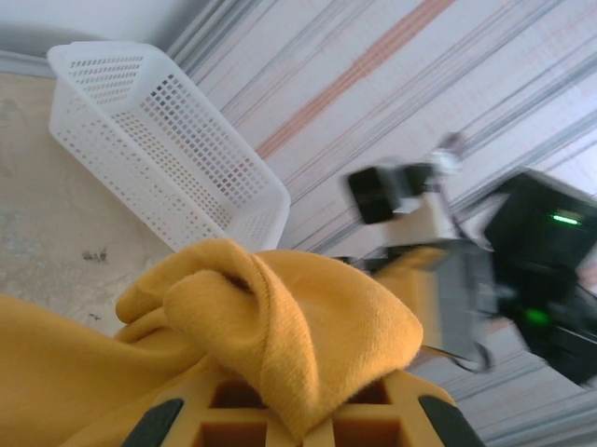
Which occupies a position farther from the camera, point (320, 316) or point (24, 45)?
point (24, 45)

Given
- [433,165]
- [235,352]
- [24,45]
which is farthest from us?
[24,45]

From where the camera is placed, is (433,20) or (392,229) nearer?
(392,229)

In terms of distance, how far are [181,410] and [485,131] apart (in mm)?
676

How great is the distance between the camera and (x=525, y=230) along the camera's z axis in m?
0.262

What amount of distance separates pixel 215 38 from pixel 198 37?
3.4 centimetres

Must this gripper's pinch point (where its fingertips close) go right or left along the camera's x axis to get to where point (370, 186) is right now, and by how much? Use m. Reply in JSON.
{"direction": "right", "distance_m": 0.053}

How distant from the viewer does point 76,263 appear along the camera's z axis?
38.7cm

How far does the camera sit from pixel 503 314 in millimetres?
282

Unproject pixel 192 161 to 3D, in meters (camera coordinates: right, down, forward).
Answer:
(-0.184, -0.107, 0.654)

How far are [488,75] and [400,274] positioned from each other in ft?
1.820

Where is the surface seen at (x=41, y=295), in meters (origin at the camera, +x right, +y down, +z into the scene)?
(-0.240, 0.071, 0.341)

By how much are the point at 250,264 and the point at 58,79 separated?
0.435 m

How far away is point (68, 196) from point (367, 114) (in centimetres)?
49.3

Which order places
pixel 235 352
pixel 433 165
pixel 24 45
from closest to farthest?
1. pixel 235 352
2. pixel 433 165
3. pixel 24 45

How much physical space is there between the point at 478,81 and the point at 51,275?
2.173 ft

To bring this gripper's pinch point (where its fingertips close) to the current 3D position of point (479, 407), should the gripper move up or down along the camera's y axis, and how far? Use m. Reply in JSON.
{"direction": "down", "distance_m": 0.345}

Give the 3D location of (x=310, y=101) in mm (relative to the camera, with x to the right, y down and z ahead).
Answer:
(29, -225, 684)

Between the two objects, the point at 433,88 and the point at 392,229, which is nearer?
the point at 392,229

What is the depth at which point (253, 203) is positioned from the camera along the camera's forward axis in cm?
67.5

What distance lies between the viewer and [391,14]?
0.610 m

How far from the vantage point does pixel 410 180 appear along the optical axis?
0.799 feet

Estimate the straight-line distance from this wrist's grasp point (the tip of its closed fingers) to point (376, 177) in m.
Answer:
0.177

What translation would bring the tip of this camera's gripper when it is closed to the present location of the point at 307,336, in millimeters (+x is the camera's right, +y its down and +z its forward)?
(1, -13, -28)

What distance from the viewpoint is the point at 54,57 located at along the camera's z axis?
388 millimetres

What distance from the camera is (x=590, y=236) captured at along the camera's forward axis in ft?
0.810

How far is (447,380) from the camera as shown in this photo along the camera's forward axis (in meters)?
0.737
